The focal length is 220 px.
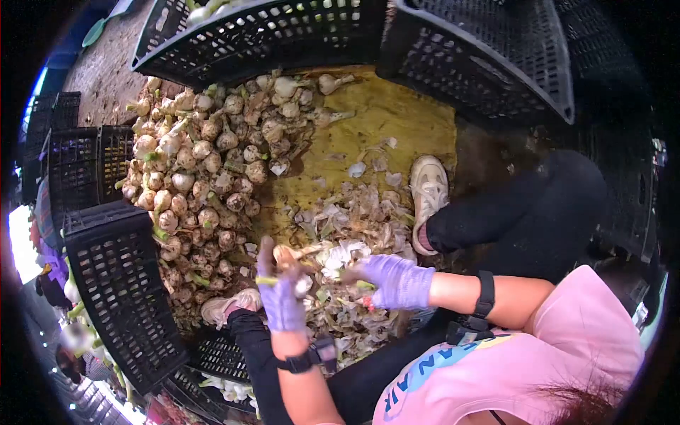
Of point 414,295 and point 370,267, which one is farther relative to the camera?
point 370,267

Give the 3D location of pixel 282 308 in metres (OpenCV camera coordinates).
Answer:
(-0.088, 0.132, 0.292)

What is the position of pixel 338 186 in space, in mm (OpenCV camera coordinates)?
(-10, -78, 529)

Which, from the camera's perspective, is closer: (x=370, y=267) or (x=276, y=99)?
(x=370, y=267)

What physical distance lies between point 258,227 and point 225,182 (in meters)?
0.17

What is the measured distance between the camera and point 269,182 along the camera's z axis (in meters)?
0.55

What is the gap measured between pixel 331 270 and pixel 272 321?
0.708 feet

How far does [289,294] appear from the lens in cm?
30.0

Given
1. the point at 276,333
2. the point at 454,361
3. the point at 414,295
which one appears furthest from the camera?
the point at 276,333

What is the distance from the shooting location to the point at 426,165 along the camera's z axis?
0.48 m

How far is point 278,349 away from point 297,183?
1.266ft

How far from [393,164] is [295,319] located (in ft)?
1.33

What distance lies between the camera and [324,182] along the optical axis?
531 mm

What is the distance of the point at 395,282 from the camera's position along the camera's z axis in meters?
0.27

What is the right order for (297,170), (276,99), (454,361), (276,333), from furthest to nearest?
(297,170) → (276,99) → (276,333) → (454,361)

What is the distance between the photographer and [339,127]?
0.50 meters

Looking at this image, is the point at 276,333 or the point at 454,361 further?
the point at 276,333

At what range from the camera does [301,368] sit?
11.16 inches

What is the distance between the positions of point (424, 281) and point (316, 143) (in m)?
0.41

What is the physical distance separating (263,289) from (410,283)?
21.7 cm

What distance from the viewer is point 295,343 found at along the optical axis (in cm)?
28.7

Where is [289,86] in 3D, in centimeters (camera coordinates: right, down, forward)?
(-11.0, -27.4, 38.4)

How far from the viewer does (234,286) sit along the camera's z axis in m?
0.64
